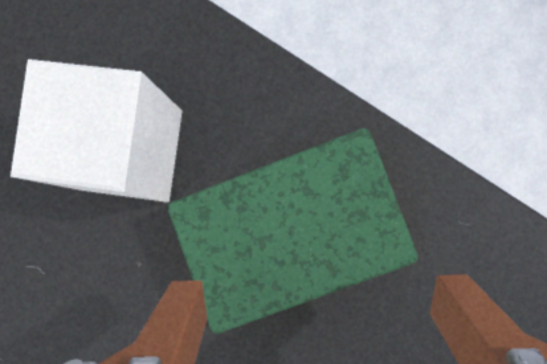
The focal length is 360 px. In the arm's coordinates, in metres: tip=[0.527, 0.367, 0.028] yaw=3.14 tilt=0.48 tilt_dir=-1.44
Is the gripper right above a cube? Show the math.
Cube: at (96, 131)
Spot straight below the gripper: (317, 286)
Error right in the image ≈ -0.077 m
Error up in the image ≈ 0.058 m
Image right, in the arm's axes = (cos(yaw), sin(yaw)) = (cos(3.14), sin(3.14)) = (-1.000, 0.002)
Image up, in the arm's axes = (-sin(yaw), cos(yaw)) = (-0.002, -1.000)
Move = error right × image right + error up × image up = -0.077 × (-1.000, 0.002) + 0.058 × (-0.002, -1.000) = (0.077, -0.058) m
Target = tip + move = (0.527, 0.367) + (0.077, -0.058) = (0.604, 0.309) m
Distance to move = √(0.077² + (-0.058)²) = 0.096 m
Lined up (within 0.02 m)? 0.096 ≥ 0.02, so no
